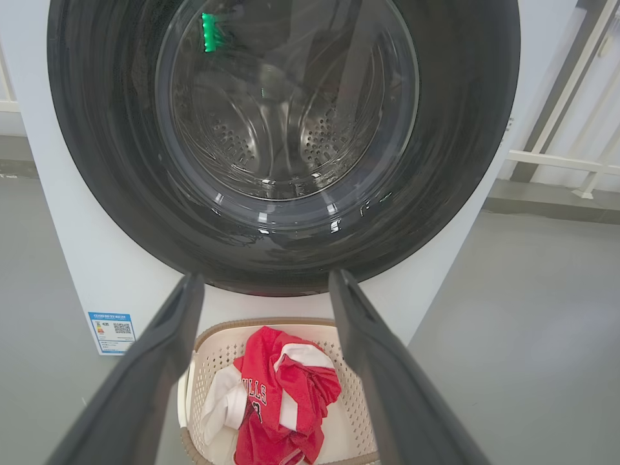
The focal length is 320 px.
Work out how far the surface at (293, 75) is from the surface at (511, 279). Answer in centimetres.
I get 108.5 cm.
how much further back is the surface at (511, 279) compared to the surface at (4, 201)
Answer in centimetres.
I'd say 32.6 cm.
What's the as-the-crow-flies distance from the surface at (419, 75) to the surface at (4, 201) in centimetres?
About 108.9 cm apart.
What depth would a depth sensor at the camera report for the surface at (419, 75) in centimetres?
Estimated at 37.6 cm.
How much depth separates the surface at (140, 273) from the surface at (528, 143) in centimetres?
Looks like 94.9 cm.
Does the surface at (580, 296) lie farther from the camera than the surface at (293, 75)?
Yes.
